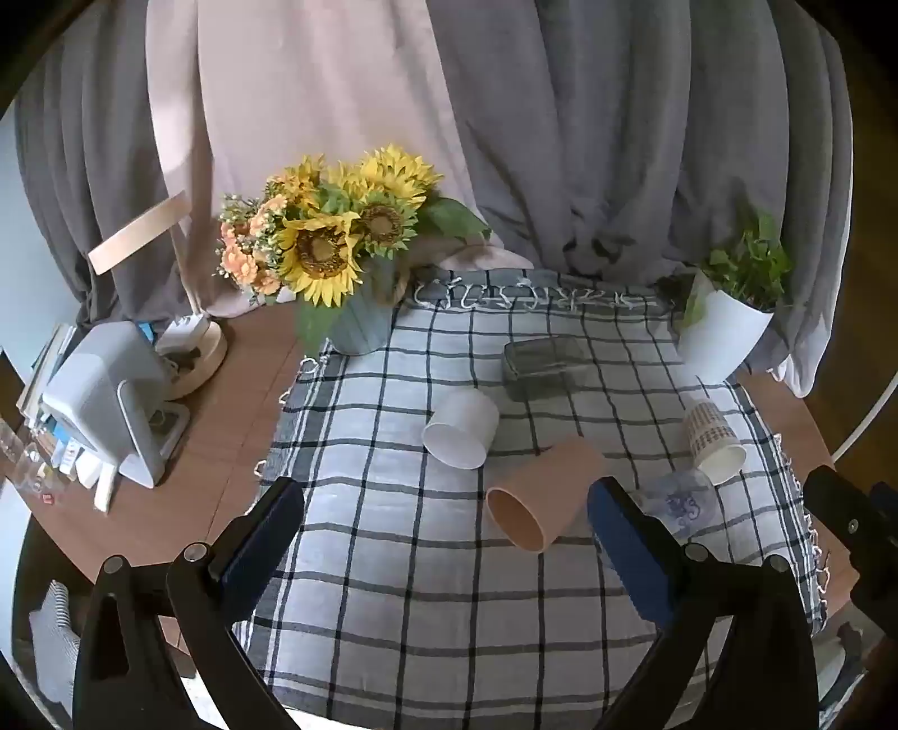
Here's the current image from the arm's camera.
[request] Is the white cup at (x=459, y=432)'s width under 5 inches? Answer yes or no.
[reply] yes
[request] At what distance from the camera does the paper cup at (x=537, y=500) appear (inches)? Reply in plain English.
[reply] The range from the camera to the paper cup at (x=537, y=500) is 10.3 inches.
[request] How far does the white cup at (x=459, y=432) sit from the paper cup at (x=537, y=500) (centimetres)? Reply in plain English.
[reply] The distance of the paper cup at (x=537, y=500) from the white cup at (x=459, y=432) is about 10.0 centimetres.
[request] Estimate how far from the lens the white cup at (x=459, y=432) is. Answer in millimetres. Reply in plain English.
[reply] The estimated depth of the white cup at (x=459, y=432) from the camera is 323 millimetres.
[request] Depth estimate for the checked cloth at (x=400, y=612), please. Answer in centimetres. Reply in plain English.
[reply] The camera sees the checked cloth at (x=400, y=612) at a depth of 25.7 centimetres.
